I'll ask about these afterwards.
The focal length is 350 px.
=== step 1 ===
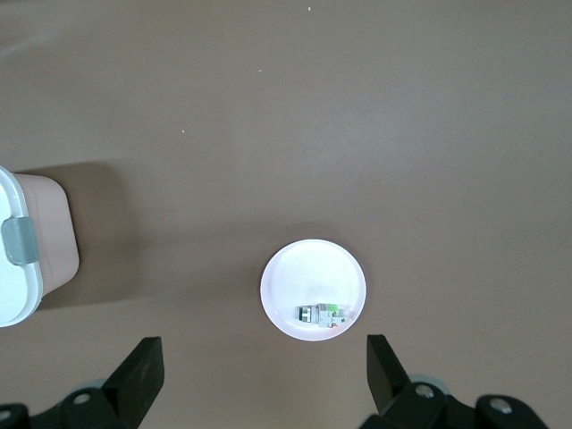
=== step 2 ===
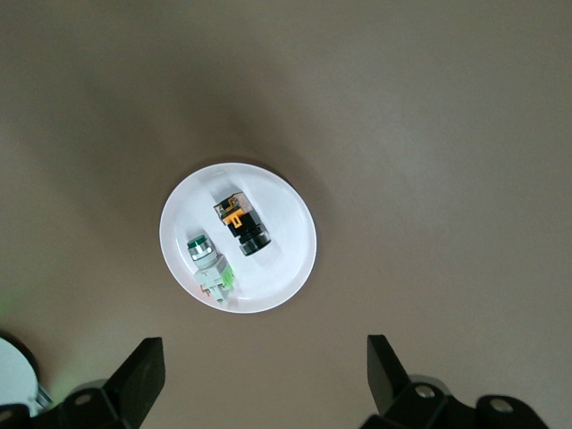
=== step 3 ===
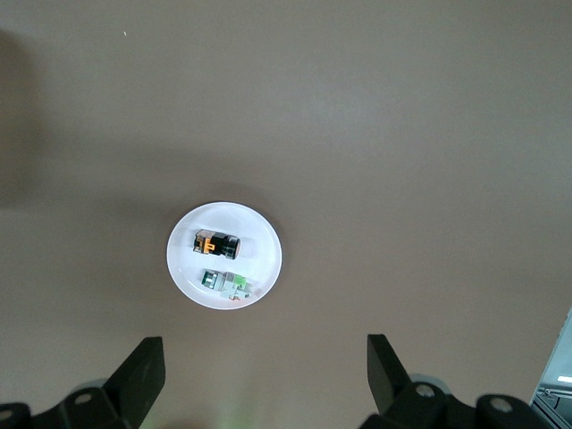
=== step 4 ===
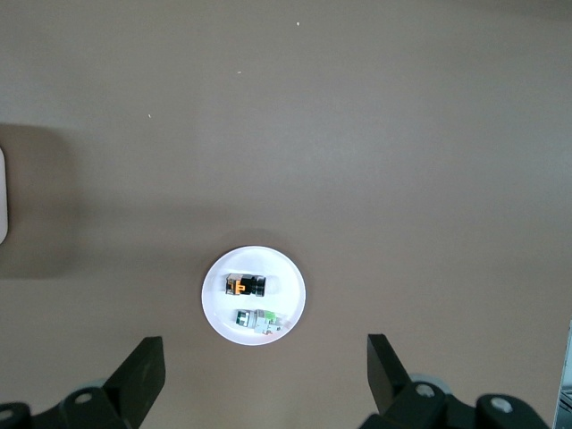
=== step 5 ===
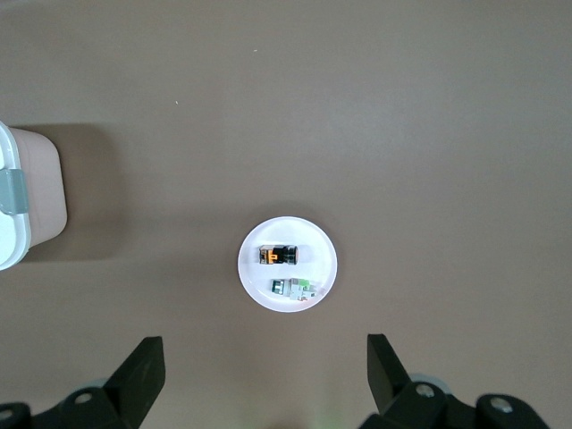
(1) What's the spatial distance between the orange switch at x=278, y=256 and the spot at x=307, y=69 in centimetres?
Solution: 33.5
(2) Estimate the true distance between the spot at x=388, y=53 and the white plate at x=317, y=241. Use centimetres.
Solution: 35.4
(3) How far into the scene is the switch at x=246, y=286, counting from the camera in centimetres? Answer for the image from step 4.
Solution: 59.0
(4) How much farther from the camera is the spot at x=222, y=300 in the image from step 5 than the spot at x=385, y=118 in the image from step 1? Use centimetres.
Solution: 9.2
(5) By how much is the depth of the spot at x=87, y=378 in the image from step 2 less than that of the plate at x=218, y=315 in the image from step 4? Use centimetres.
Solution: 12.4
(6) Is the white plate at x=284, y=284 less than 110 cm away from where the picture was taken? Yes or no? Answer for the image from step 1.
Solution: yes
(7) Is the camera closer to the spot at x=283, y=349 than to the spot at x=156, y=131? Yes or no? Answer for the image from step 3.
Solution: no
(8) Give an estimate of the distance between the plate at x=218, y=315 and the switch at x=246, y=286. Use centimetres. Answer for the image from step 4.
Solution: 8.5
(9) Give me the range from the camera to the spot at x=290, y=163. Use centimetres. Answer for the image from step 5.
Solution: 63.0
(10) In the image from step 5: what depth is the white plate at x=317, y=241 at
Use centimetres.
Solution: 64.5
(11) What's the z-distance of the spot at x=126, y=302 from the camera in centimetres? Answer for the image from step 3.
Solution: 58.1
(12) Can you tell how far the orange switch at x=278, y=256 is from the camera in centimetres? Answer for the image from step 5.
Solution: 62.0
